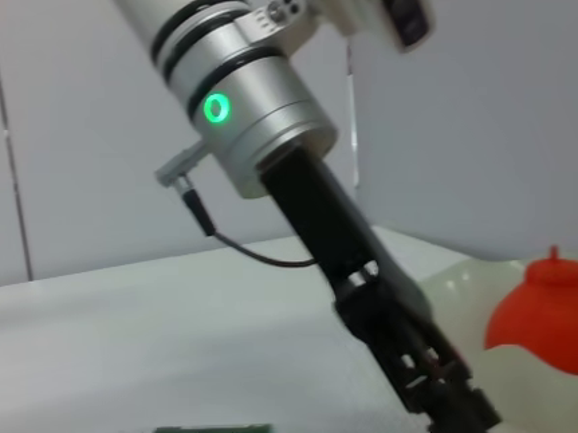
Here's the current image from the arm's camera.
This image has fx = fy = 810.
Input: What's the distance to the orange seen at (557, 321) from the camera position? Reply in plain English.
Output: From the lens, the orange seen at (557, 321) is about 0.52 metres away.
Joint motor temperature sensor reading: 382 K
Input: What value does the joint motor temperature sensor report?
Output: The joint motor temperature sensor reports 382 K.
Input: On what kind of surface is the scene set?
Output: The scene is set on a plain white surface.
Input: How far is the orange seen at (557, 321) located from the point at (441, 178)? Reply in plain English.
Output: The real-world distance between the orange seen at (557, 321) and the point at (441, 178) is approximately 0.38 metres.
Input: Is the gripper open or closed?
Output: It cannot be determined with certainty from this photo, as the tips of the gripper are not clearly visible.
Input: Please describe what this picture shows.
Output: The picture shows a silver and black robotic arm with a glowing green ring light and a cable, extending over a white surface, with a rounded red-orange object in a pale container or dish at the right.
